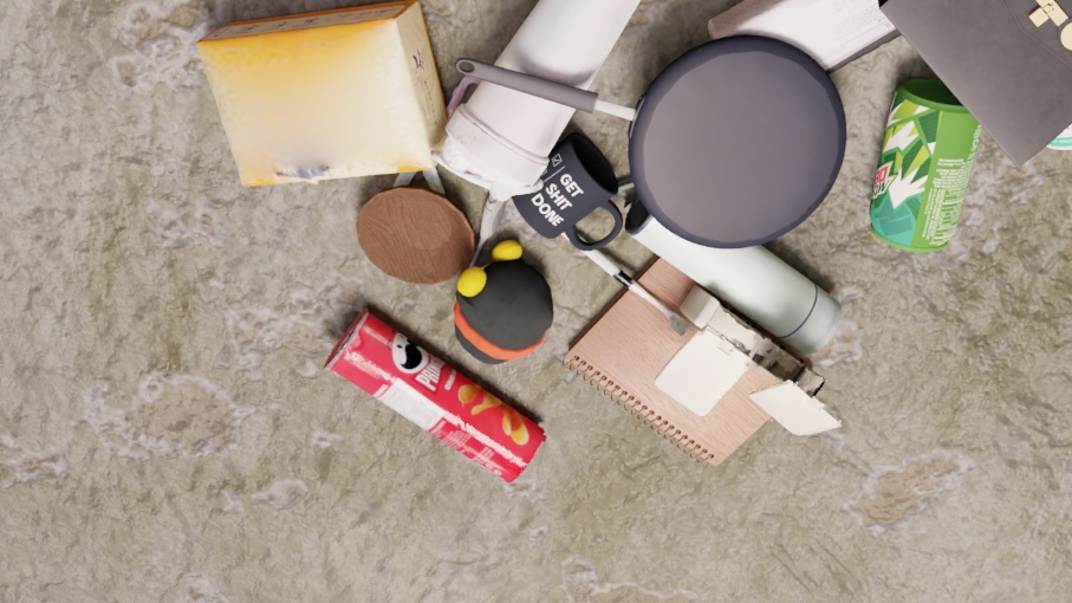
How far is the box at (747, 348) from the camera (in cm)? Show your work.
Edges: (679, 308), (839, 426)
True span across the view ≈ 18.4 cm
Apparent span = √((839 - 679)² + (426 - 308)²) = 199 px
Focal length ≈ 1080 px
Depth = focal length × true span / apparent span = 1080 × 18.4 / 199 = 99.9 cm
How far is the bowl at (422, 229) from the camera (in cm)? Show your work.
Edges: (357, 234), (474, 235)
True span across the view ≈ 11.6 cm
Apparent span = √((474 - 357)² + (235 - 234)²) = 117 px
Depth = focal length × true span / apparent span = 1080 × 11.6 / 117 = 107.1 cm
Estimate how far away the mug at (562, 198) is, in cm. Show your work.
Edges: (601, 152), (536, 232)
True span across the view ≈ 9.8 cm
Apparent span = √((601 - 536)² + (232 - 152)²) = 103 px
Depth = focal length × true span / apparent span = 1080 × 9.8 / 103 = 102.8 cm
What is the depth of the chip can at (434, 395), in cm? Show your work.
Edges: (343, 335), (534, 456)
True span across the view ≈ 23.5 cm
Apparent span = √((534 - 343)² + (456 - 335)²) = 226 px
Depth = focal length × true span / apparent span = 1080 × 23.5 / 226 = 112.3 cm
